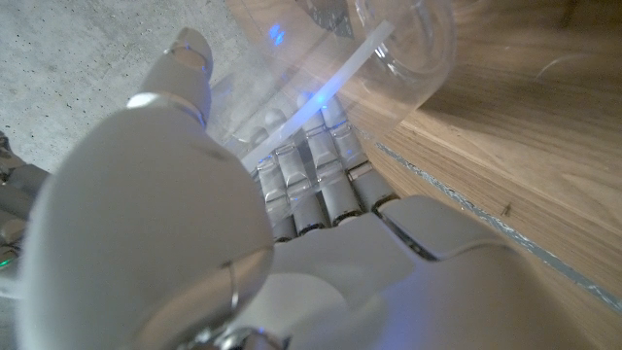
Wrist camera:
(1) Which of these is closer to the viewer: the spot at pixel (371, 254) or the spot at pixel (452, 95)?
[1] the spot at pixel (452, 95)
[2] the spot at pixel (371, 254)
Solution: 2
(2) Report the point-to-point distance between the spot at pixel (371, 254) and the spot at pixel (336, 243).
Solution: 11 mm.
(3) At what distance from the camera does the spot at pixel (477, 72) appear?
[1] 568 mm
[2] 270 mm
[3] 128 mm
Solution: 3
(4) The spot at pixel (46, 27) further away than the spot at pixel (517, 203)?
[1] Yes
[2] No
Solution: 1
